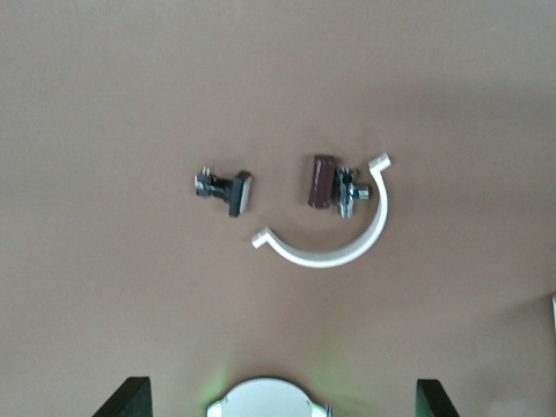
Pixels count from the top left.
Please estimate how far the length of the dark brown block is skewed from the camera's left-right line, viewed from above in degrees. 85
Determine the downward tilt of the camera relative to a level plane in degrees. 67
